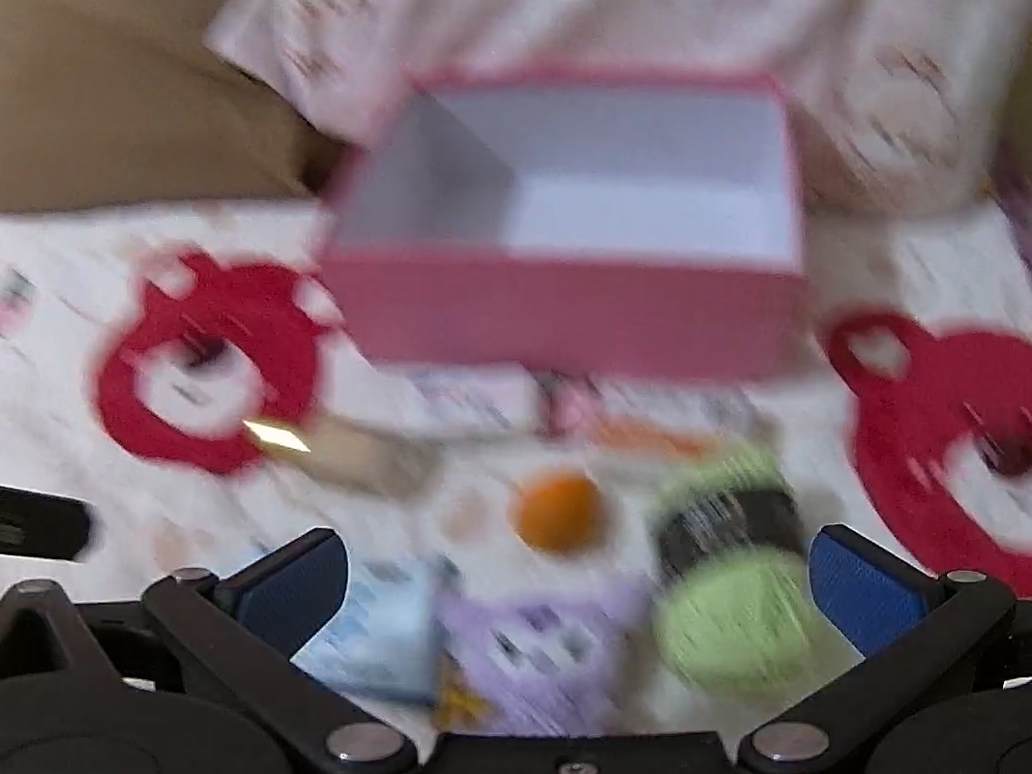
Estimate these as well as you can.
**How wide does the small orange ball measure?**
It's about 4.7 cm across.

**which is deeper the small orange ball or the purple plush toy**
The small orange ball is further away.

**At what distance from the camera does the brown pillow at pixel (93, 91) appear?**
The brown pillow at pixel (93, 91) sits about 56.9 cm away.

